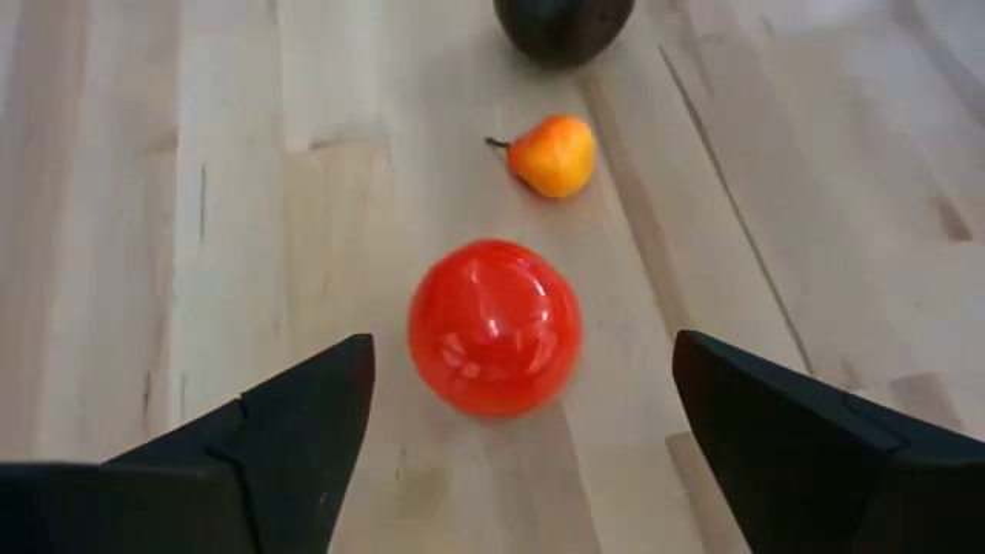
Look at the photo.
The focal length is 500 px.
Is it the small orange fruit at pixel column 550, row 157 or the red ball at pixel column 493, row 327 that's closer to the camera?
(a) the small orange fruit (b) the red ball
b
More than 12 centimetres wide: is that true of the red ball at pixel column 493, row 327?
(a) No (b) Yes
a
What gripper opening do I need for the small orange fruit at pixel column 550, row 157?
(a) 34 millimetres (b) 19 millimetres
a
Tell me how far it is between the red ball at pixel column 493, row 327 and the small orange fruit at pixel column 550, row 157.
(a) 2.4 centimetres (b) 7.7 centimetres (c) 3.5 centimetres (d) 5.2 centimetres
b
